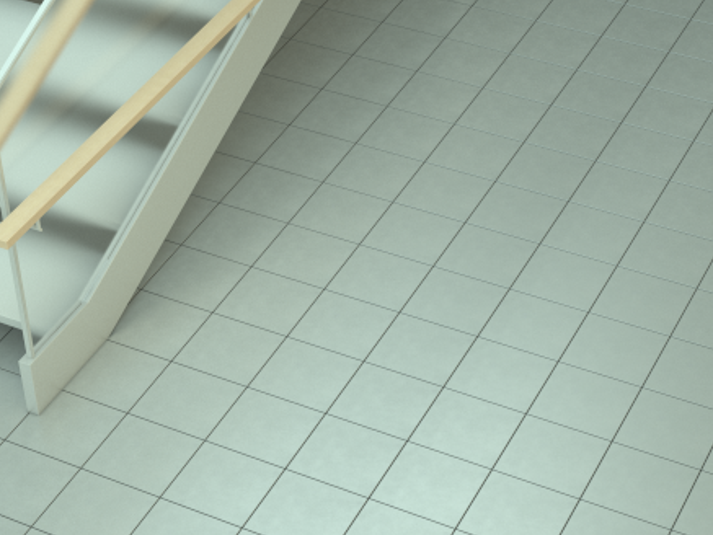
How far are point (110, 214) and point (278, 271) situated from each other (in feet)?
2.63

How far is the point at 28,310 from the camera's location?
16.3 feet

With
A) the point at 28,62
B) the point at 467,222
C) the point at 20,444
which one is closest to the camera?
the point at 28,62

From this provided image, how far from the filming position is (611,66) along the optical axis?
7.16 metres

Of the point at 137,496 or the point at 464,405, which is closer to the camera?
the point at 137,496

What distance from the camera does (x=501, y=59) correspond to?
7195mm

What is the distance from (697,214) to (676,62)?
1.16 m

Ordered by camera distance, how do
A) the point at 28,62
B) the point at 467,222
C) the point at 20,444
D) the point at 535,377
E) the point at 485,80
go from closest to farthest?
the point at 28,62 < the point at 20,444 < the point at 535,377 < the point at 467,222 < the point at 485,80

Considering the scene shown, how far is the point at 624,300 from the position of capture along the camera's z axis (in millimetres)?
5774

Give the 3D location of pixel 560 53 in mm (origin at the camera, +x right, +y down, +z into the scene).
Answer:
(918, -900, 7250)

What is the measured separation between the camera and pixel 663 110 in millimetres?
6876

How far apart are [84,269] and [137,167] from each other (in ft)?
1.45

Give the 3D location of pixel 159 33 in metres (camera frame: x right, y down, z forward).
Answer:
(-0.70, -0.77, 5.40)

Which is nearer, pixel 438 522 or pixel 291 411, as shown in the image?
pixel 438 522

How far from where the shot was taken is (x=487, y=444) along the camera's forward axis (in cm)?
509

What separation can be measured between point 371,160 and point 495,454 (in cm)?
185

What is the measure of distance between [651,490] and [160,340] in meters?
1.92

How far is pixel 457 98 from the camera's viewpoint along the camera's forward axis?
22.7 ft

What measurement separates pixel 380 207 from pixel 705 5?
7.41 feet

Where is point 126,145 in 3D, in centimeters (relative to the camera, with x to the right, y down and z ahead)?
(-82, -41, 536)

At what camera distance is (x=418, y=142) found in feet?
21.7

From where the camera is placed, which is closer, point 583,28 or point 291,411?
point 291,411

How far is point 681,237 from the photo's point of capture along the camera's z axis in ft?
20.1
